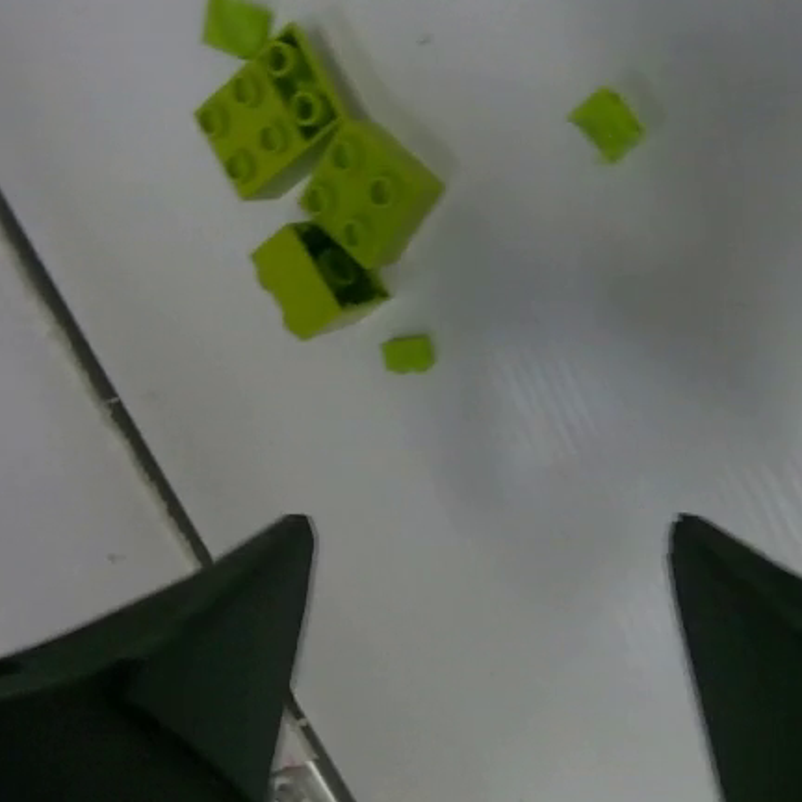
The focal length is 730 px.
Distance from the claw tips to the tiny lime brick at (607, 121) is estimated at 4.6 inches.
